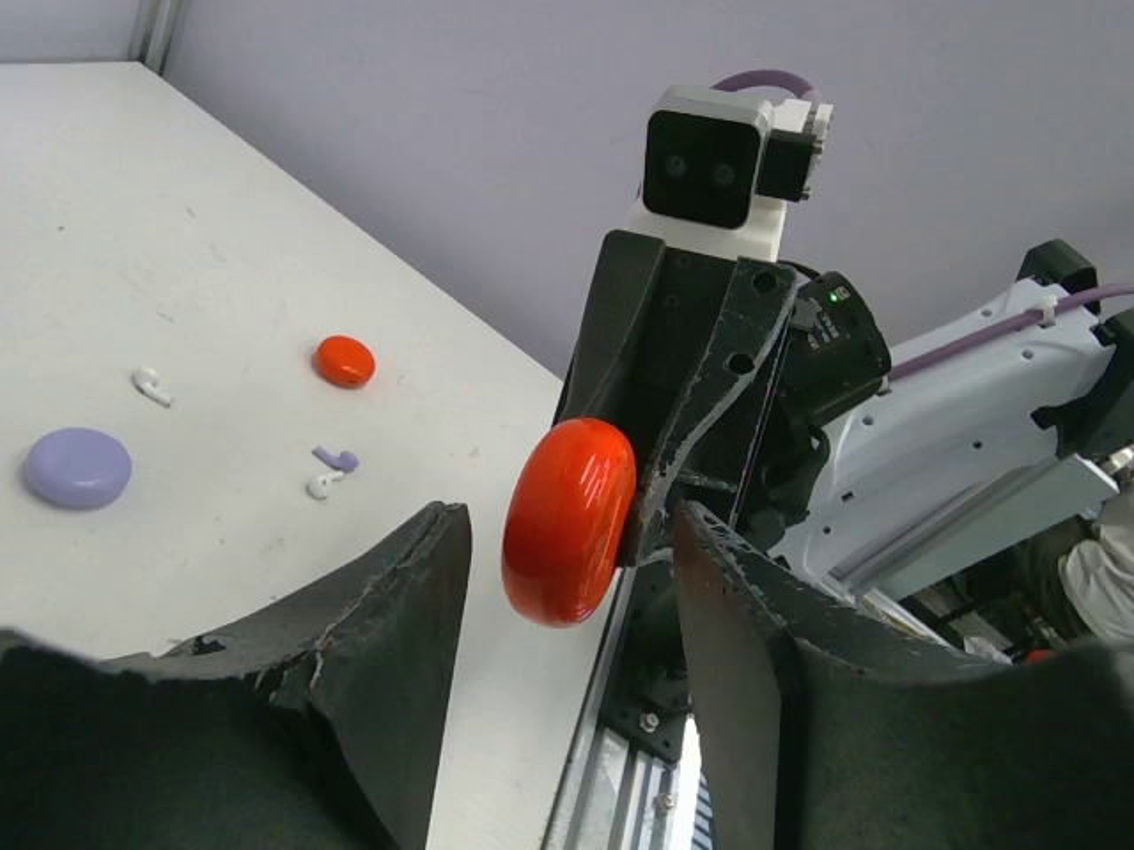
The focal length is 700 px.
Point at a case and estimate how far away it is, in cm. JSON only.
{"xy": [569, 523], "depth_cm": 14.4}
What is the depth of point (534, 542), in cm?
14.5
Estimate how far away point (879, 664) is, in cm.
6.4
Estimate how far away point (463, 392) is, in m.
0.666
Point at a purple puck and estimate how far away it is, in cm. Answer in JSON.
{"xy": [77, 468], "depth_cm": 38.0}
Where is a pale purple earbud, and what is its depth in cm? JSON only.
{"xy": [337, 459], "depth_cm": 51.3}
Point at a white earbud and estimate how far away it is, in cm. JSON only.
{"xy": [149, 388], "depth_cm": 45.8}
